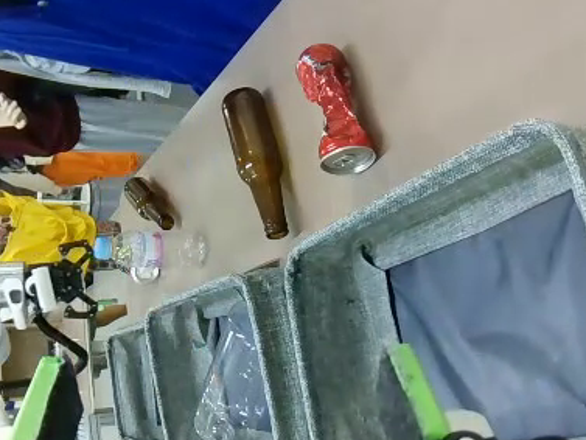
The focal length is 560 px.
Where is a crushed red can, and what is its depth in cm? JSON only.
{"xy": [347, 151], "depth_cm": 49.2}
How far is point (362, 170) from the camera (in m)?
0.524
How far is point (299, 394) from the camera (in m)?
0.526
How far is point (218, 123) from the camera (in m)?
0.825
